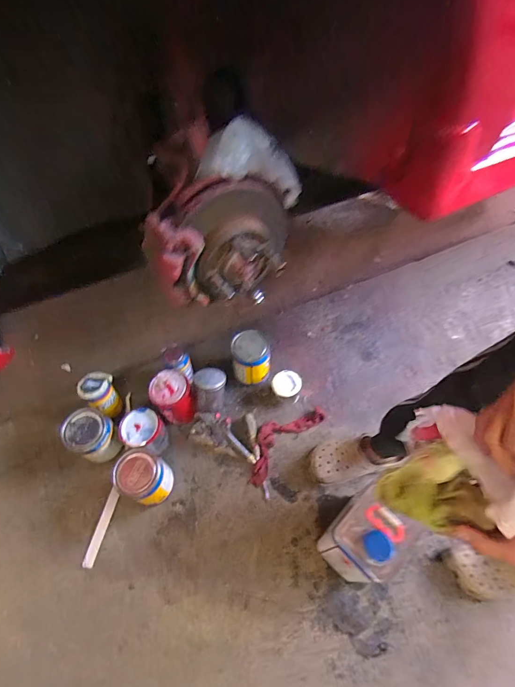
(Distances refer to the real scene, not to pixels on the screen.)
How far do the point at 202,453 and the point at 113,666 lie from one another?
45.7cm

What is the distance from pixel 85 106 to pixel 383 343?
980 mm

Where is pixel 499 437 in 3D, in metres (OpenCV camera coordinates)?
(0.201, 0.078, 0.287)

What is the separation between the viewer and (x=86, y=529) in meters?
0.822

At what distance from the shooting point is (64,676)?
26.06 inches

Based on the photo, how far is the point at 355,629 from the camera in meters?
0.702

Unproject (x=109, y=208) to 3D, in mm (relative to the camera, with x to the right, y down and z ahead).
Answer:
(-295, -267, 695)

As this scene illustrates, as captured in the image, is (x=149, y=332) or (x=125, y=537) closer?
(x=125, y=537)

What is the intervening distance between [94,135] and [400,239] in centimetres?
151.1

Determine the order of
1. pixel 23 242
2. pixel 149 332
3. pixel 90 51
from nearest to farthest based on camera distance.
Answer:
pixel 90 51, pixel 23 242, pixel 149 332

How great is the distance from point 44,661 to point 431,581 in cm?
83.2

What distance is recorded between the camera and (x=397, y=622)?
709 mm

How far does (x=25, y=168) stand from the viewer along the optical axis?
1.764 feet

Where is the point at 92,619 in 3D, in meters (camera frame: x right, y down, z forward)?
(-0.357, 0.596, 0.715)

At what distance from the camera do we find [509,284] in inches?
51.74

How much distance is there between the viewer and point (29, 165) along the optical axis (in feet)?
1.749

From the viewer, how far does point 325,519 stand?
32.13 inches

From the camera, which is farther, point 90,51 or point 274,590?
point 274,590

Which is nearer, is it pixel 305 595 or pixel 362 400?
pixel 305 595

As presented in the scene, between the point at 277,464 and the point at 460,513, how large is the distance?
23.31 inches

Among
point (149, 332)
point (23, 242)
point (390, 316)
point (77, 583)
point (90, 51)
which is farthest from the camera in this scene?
point (149, 332)

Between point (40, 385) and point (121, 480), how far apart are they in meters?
0.717

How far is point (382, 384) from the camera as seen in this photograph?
104.9 centimetres
